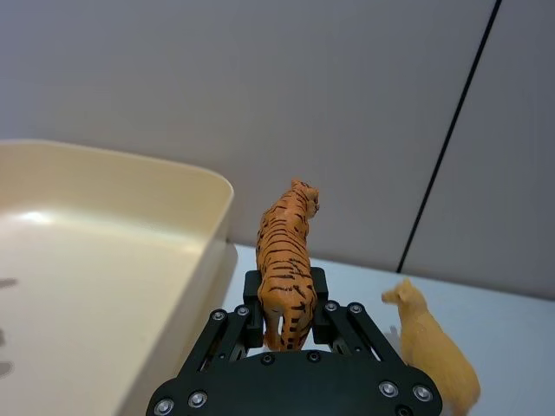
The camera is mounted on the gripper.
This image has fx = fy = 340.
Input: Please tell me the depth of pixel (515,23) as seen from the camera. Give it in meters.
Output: 0.267 meters, roughly.
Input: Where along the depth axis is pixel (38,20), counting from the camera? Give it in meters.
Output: About 0.298 meters from the camera.
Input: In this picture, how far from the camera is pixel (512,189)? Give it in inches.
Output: 13.4 inches from the camera.
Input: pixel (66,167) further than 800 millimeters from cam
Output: no
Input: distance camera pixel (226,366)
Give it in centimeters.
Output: It's 11.6 centimeters away.
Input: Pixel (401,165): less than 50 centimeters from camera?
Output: yes
